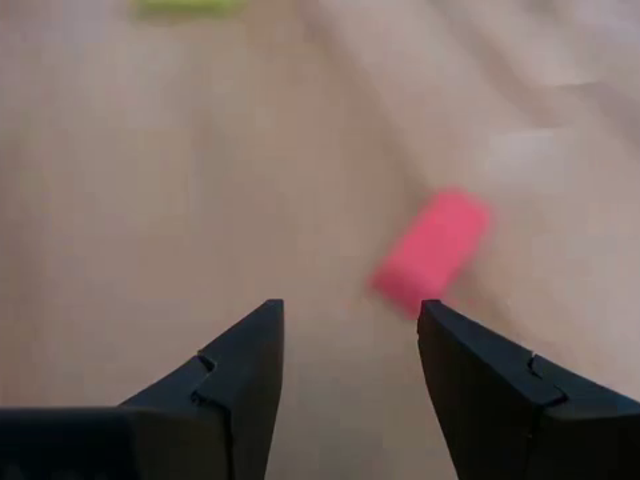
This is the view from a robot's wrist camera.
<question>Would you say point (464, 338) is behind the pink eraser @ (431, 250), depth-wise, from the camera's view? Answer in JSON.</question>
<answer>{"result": false}</answer>
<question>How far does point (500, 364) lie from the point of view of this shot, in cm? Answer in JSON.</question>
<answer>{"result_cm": 7.2}</answer>
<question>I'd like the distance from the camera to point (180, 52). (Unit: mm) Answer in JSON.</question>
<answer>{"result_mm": 181}</answer>
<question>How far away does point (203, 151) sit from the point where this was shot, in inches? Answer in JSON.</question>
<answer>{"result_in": 6.0}</answer>
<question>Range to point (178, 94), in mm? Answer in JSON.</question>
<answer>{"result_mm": 166}</answer>
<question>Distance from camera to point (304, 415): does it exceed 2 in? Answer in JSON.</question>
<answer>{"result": true}</answer>
